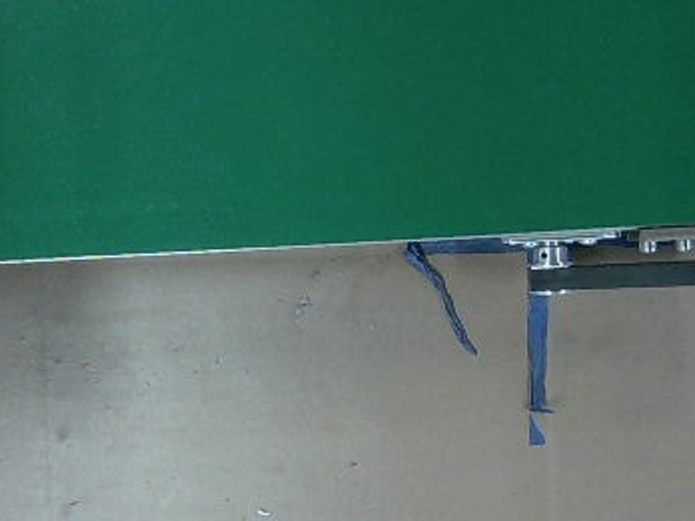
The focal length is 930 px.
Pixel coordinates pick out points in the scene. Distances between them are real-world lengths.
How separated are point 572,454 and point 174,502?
204 mm

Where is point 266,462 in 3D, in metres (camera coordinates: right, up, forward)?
(-0.041, -0.103, 0.475)

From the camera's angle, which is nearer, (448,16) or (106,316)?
(448,16)

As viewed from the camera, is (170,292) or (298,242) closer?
(298,242)

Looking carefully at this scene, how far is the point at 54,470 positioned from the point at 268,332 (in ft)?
0.438

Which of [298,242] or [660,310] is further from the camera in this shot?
[660,310]

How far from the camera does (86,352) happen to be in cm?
48.1

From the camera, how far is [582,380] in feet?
1.512

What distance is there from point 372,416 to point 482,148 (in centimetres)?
15.4

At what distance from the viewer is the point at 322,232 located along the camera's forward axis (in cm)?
39.9

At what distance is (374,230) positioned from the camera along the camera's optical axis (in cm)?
39.7

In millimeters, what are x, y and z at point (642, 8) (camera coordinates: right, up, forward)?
(123, 105, 387)

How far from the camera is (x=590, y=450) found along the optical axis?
0.461m

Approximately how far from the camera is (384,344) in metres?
0.469

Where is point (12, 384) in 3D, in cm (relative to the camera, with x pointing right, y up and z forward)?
(-17.4, -6.4, 48.5)

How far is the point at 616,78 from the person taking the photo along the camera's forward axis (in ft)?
1.274

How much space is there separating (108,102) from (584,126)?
0.204 metres

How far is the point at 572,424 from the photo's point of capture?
462 mm

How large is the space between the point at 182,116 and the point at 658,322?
0.817 feet

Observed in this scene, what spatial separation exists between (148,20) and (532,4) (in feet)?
0.539

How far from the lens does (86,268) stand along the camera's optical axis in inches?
18.94
